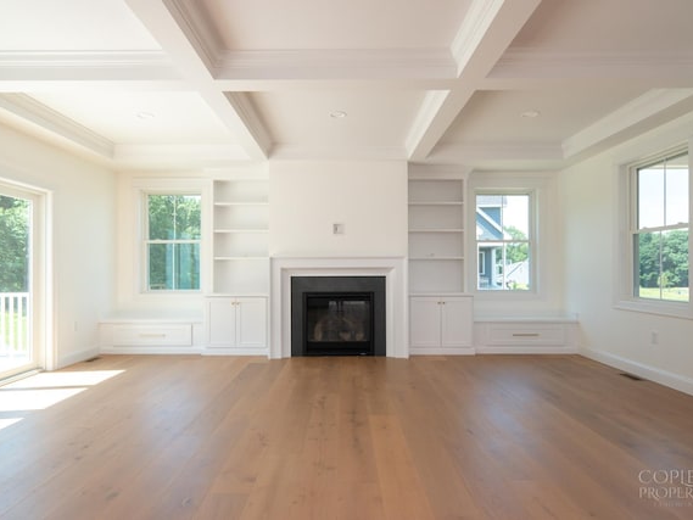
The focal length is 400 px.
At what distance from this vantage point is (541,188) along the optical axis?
5.50 m

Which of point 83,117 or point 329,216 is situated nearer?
point 83,117

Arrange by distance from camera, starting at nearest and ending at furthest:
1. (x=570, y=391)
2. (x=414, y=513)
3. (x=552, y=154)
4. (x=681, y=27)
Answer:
(x=414, y=513) < (x=681, y=27) < (x=570, y=391) < (x=552, y=154)

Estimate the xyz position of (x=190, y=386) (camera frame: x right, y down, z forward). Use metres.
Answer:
(-1.44, 1.17, 3.66)

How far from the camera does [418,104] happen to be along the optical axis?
3.54 metres

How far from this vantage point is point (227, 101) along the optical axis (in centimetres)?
311

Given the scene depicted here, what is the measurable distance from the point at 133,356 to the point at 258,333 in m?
1.59

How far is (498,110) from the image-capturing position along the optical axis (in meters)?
3.66

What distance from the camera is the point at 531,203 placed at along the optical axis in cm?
562

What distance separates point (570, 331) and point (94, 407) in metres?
5.24

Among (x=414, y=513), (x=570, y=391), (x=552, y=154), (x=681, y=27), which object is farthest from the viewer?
(x=552, y=154)

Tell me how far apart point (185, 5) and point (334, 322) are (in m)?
3.73

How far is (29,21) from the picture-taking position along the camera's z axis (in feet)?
7.72

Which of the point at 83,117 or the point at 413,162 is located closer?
the point at 83,117

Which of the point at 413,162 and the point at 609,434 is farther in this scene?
the point at 413,162

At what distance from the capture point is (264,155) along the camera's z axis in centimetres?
457

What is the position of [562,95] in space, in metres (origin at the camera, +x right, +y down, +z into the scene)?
(1.84, -1.40, 3.37)

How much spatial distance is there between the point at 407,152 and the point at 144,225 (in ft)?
12.3

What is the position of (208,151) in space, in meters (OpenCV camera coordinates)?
(-1.66, -1.31, 4.77)

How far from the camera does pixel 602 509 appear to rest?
1.77 metres

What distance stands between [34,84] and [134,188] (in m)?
2.73

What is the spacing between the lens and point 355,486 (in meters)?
1.96

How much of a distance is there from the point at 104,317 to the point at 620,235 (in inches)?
248
